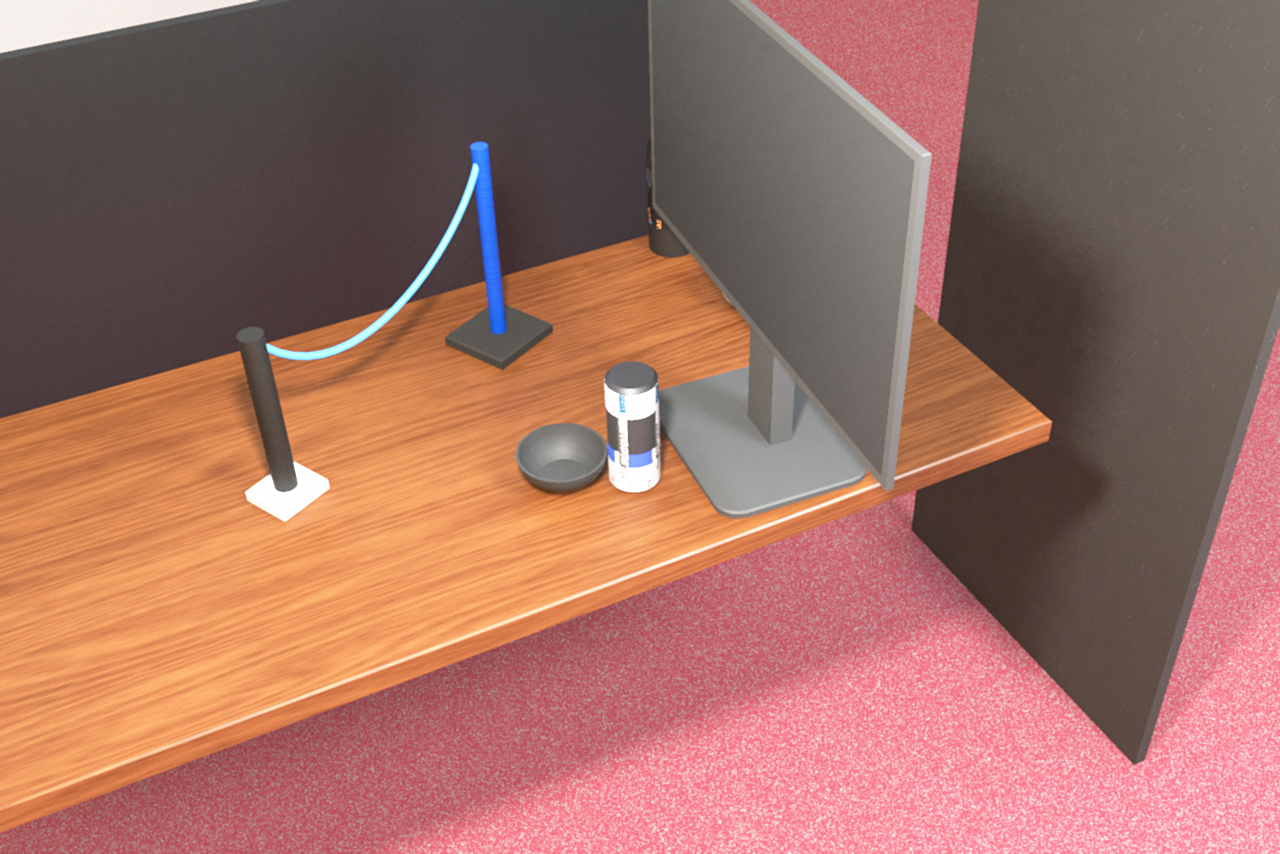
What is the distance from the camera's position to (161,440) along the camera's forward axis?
156.3cm

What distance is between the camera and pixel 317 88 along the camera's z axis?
1.841 m

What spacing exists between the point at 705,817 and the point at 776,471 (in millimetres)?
774

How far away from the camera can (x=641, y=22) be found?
6.559ft

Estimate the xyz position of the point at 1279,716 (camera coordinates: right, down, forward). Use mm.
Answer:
(963, 436, 2174)

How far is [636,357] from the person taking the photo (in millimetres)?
1658

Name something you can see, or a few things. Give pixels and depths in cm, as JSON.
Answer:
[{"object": "monitor", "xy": [785, 255], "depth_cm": 132.5}]

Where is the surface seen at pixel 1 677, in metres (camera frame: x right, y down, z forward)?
(-0.577, 0.227, 1.305)

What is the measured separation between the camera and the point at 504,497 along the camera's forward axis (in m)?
1.477

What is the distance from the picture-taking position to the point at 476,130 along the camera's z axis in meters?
1.979

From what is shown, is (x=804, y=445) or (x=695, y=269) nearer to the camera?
(x=804, y=445)

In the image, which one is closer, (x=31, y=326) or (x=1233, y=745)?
(x=31, y=326)

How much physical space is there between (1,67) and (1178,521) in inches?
60.41

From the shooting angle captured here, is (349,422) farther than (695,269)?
No

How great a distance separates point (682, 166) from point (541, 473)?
35.4cm

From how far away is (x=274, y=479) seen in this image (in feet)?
4.788

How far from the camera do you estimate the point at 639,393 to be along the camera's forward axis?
4.570ft

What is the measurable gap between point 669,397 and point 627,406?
0.612 ft
